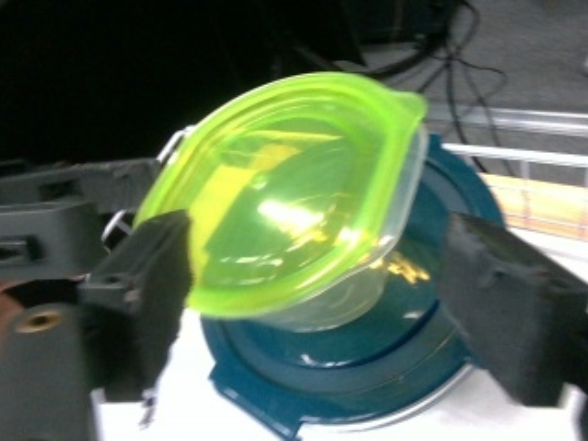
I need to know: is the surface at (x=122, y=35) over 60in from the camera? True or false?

false

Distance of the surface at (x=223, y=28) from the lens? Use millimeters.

about 1381mm

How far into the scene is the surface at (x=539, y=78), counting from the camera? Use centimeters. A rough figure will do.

about 148cm

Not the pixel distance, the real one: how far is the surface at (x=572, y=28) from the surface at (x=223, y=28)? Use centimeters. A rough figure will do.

about 131cm

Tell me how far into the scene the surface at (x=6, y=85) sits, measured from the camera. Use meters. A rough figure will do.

about 0.91m

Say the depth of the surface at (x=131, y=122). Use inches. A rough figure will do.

about 46in

